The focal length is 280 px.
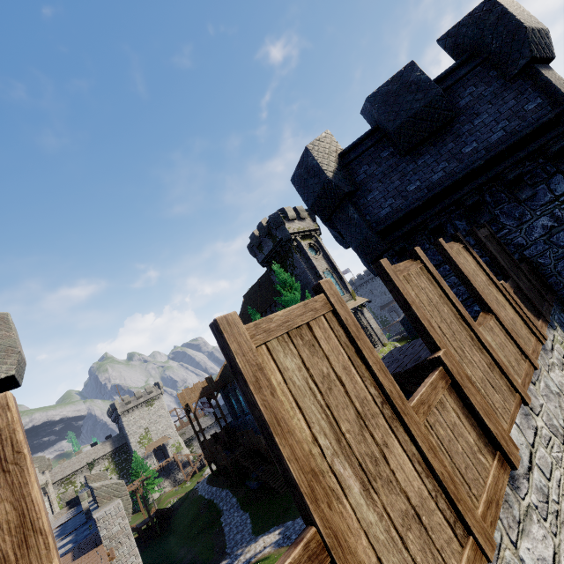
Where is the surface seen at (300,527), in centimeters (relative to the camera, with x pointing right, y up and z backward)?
(161, -2089, -2400)

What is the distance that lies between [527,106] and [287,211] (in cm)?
2920

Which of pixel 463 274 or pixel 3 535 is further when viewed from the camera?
pixel 463 274

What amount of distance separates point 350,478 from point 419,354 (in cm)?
620

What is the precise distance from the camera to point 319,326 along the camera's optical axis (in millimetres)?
2199

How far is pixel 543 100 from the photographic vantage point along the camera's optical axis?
646 centimetres

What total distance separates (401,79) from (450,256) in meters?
5.50

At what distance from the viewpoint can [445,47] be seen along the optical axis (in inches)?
295

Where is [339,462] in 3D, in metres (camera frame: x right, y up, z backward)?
(0.35, -1.10, -1.72)

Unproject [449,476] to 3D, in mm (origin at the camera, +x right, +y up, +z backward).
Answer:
(1224, -1417, -2057)

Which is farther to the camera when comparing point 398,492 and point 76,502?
point 76,502

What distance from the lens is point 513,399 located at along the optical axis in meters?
3.19

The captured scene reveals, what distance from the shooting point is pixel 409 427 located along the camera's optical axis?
2090 mm

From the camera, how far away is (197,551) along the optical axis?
94.8 ft

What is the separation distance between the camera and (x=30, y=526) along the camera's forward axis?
963 mm

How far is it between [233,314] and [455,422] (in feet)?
7.21

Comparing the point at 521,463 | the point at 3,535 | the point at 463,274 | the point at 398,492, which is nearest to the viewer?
the point at 3,535

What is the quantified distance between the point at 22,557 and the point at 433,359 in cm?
300

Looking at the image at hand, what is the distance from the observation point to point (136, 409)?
6725cm

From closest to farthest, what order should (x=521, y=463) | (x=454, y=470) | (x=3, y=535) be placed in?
1. (x=3, y=535)
2. (x=454, y=470)
3. (x=521, y=463)

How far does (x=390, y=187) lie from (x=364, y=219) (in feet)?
3.56

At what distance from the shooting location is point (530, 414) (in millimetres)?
3236
